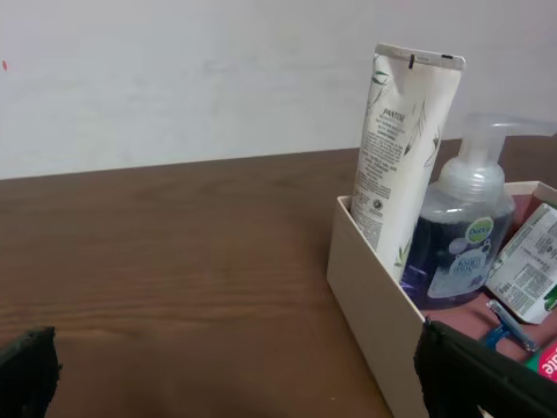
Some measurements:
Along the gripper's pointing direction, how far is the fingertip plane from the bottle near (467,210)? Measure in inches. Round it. 7 in
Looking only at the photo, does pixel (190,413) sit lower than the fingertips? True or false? True
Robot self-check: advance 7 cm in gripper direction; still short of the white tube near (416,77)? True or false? True
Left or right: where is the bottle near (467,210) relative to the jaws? Right
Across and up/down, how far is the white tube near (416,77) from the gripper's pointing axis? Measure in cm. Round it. Right 12 cm; up 4 cm
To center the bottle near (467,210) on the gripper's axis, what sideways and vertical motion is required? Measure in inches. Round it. Right 7 in; down 2 in
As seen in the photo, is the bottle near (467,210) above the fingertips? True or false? True
